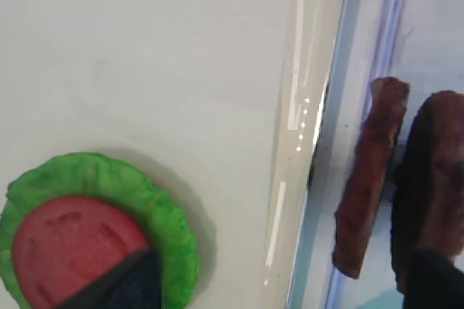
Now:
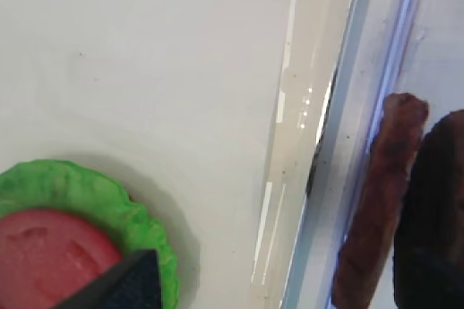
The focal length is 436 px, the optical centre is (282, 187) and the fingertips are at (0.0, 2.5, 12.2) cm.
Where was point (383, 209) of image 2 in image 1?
[371, 172]
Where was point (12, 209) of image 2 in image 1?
[49, 197]
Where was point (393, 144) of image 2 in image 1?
[377, 118]
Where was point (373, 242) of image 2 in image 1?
[362, 199]
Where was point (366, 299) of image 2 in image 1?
[360, 251]
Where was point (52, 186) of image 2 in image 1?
[84, 176]
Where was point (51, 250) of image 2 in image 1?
[84, 232]
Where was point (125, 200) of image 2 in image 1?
[149, 186]
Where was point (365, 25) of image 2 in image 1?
[357, 24]
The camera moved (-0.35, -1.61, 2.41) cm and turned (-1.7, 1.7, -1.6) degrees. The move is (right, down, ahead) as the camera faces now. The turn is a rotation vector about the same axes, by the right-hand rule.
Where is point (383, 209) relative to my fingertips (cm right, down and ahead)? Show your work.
Same point in image 1: (371, 172)
Lens distortion: small
Without the rotation = (371, 172) rotated by (1.7, -1.7, 1.6) degrees = (358, 161)
Parallax in y = 161 - 209 = -48 px
Pixels from centre = 161 - 187 = -26 px
Depth = (focal length * move down - pixels from centre * move ahead) / parallax = (436 * (-1.61) - (-26) * 2.41) / (-48) = (-701.96 - (-62.66)) / (-48) = -639.3 / (-48) = 13.3 cm
Right of the camera = (x - centre x) * depth / focal length = (383 - 282) * 13.3 / 436 = 3.1 cm
Down from the camera = (y - centre y) * depth / focal length = (209 - 187) * 13.3 / 436 = 0.7 cm
From the fingertips = (right, down, depth) - fingertips = (3.1, 0.7, 13.3) - (0.0, 2.5, 12.2) = (3.1, -1.8, 1.1) cm
Between the fingers? no
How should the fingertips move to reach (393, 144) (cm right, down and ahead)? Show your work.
Same point in image 1: (377, 118)
Lens distortion: small
Without the rotation = (377, 118) rotated by (1.7, -1.7, 1.6) degrees = (366, 108)
Parallax in y = 108 - 144 = -36 px
Pixels from centre = 108 - 187 = -79 px
Depth = (focal length * move down - pixels from centre * move ahead) / parallax = (436 * (-1.61) - (-79) * 2.41) / (-36) = (-701.96 - (-190.39)) / (-36) = -511.57 / (-36) = 14.2 cm
Right of the camera = (x - centre x) * depth / focal length = (393 - 282) * 14.2 / 436 = 3.6 cm
Down from the camera = (y - centre y) * depth / focal length = (144 - 187) * 14.2 / 436 = -1.4 cm
From the fingertips = (right, down, depth) - fingertips = (3.6, -1.4, 14.2) - (0.0, 2.5, 12.2) = (3.6, -3.9, 2.0) cm
Between the fingers? no
